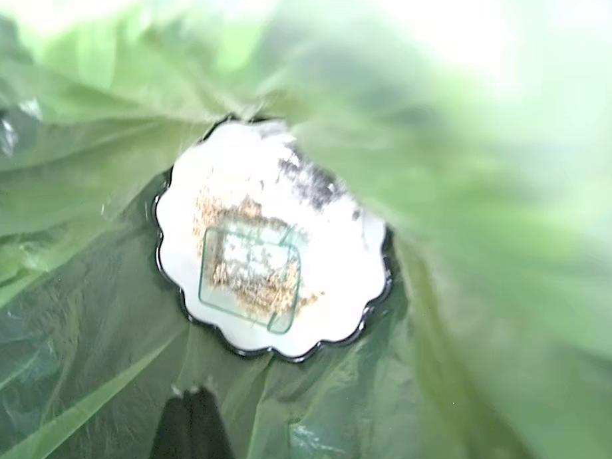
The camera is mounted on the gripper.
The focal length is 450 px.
the surface at [376, 262] depth from viewpoint - 34 cm
the surface at [269, 297] depth estimate - 32 cm
the surface at [346, 207] camera depth - 35 cm
depth to the surface at [257, 311] - 32 cm
